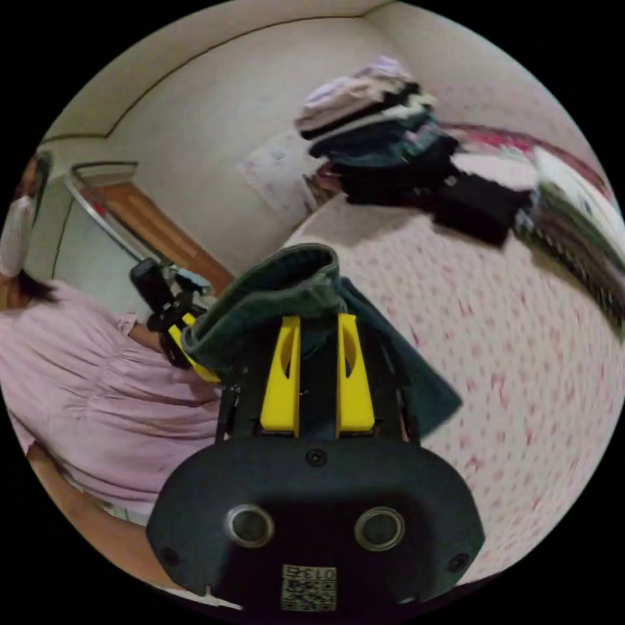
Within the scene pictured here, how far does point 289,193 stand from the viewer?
210.2 cm

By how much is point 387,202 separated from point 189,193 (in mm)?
2426

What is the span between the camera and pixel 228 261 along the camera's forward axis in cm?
246.9

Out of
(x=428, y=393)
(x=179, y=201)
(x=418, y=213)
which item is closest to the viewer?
(x=428, y=393)

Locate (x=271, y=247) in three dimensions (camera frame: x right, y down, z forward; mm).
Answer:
(-617, -1022, 2540)

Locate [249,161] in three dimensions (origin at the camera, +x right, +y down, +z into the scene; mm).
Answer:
(-795, -1918, 1673)

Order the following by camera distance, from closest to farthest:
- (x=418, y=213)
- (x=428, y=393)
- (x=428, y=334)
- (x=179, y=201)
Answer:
(x=428, y=393)
(x=428, y=334)
(x=418, y=213)
(x=179, y=201)

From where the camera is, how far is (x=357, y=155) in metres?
0.533

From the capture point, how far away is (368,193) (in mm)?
651

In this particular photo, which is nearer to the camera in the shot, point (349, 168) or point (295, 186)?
point (349, 168)

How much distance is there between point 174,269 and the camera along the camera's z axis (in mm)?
1120

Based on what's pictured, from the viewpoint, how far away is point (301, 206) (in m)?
2.280

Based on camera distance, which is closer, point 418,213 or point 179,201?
point 418,213

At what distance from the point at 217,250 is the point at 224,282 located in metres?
0.488

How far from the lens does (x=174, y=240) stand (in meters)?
1.687

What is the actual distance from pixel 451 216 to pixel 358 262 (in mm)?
327

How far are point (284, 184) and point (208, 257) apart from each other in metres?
1.435

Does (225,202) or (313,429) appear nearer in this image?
(313,429)

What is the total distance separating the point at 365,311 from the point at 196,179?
8.601ft

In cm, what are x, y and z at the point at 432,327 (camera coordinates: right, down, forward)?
(24.9, 2.3, 33.2)

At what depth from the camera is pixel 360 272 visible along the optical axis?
52.8 centimetres

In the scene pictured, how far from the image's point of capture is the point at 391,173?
49.7 cm

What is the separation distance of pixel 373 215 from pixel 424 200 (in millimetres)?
224
